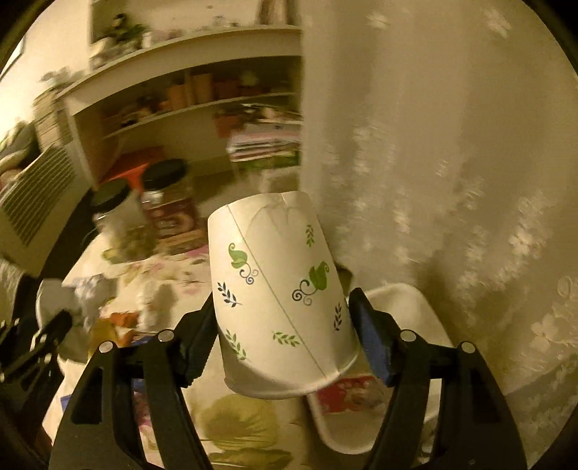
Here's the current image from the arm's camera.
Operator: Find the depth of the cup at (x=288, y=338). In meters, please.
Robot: 0.083 meters.
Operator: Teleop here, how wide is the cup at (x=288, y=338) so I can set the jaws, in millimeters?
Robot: 60 millimeters.
